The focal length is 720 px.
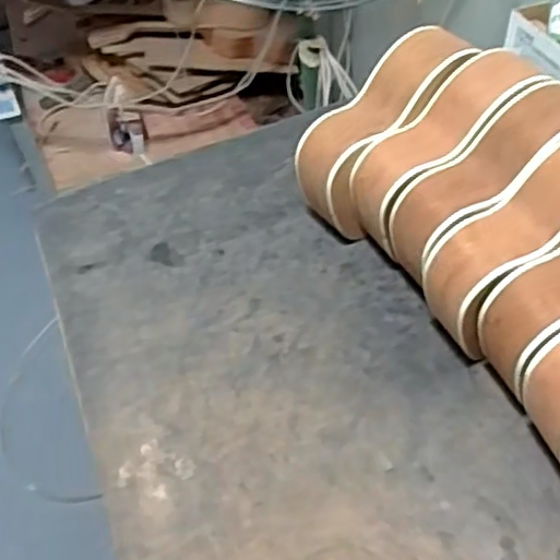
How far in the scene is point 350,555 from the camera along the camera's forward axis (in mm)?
578

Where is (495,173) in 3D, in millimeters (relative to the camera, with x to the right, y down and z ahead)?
(193, -96, 627)

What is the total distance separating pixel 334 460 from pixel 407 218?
21.6 cm

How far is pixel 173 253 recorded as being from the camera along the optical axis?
0.788 m

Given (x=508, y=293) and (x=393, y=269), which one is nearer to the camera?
(x=508, y=293)

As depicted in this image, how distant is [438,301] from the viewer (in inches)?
24.36

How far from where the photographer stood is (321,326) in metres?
0.714

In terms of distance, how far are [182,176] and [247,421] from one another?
335 mm

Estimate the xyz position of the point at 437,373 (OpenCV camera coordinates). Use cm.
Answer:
(14.6, 8.7, 66.7)

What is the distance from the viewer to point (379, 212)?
26.54 inches

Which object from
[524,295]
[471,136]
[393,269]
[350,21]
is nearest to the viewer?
[524,295]

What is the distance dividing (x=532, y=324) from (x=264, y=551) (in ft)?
0.894

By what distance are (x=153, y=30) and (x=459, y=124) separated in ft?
4.937

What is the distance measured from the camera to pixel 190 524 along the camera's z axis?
1.986 ft

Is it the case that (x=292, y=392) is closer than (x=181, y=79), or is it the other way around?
(x=292, y=392)

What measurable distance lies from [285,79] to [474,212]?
1480 millimetres

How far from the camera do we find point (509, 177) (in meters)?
0.622

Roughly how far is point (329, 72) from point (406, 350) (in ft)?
3.024

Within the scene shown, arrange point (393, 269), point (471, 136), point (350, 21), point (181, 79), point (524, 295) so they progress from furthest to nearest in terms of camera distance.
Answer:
point (181, 79)
point (350, 21)
point (393, 269)
point (471, 136)
point (524, 295)

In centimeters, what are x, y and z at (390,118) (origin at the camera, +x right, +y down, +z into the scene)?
(11.0, -16.1, 70.2)

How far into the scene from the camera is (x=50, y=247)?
2.666 feet

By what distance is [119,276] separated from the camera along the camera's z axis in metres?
0.774

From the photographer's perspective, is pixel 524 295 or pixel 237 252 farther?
pixel 237 252
